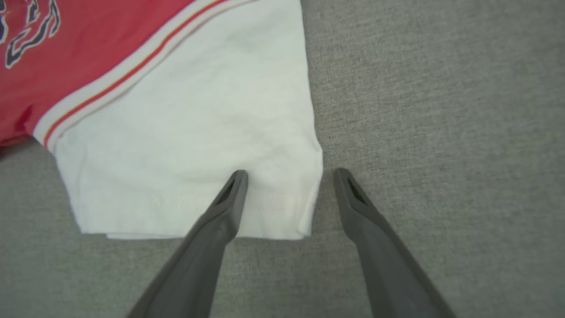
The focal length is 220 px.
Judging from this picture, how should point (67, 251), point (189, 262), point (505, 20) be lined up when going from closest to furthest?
point (189, 262) → point (505, 20) → point (67, 251)

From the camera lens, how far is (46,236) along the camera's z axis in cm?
11.4

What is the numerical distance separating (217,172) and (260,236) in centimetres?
3.6

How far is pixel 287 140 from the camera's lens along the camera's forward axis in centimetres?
9.8

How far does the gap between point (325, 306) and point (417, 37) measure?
0.118 metres

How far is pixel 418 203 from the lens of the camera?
0.085 m

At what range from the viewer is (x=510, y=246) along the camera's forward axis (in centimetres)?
7.6

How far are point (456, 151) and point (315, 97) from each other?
5.9 cm

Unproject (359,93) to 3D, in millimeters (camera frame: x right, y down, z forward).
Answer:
(33, -27, 92)

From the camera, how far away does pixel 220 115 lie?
105 millimetres

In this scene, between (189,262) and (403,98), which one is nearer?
(189,262)

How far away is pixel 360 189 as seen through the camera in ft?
0.284

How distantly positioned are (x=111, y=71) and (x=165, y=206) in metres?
0.078

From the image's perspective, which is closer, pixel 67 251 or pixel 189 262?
pixel 189 262

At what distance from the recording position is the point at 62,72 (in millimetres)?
123

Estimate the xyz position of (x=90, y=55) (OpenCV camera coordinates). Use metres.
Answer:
(-0.109, -0.058, 0.120)

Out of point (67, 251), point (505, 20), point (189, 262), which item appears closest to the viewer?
point (189, 262)

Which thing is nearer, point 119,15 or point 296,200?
point 296,200

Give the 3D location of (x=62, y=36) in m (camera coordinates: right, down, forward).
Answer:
(-0.136, -0.075, 0.128)

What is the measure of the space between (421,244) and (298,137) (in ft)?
0.214

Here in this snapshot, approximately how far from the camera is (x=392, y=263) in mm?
65

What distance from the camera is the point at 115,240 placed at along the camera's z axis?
10.5 cm

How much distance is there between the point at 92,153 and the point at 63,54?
0.070m
